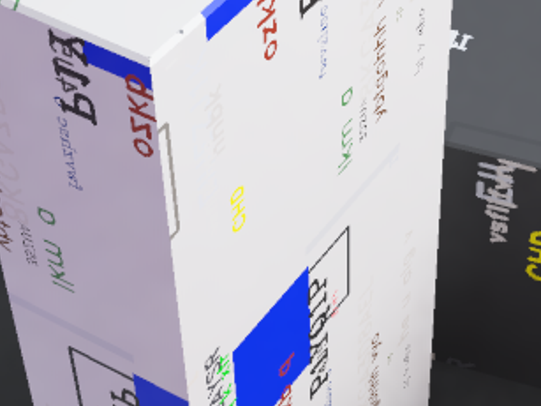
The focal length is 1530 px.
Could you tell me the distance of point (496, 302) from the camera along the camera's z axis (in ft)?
1.193

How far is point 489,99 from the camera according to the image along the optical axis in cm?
34.5

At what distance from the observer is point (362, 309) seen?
0.988ft

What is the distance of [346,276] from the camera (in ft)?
0.942

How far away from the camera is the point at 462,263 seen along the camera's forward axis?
1.177ft

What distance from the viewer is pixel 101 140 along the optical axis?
217 millimetres
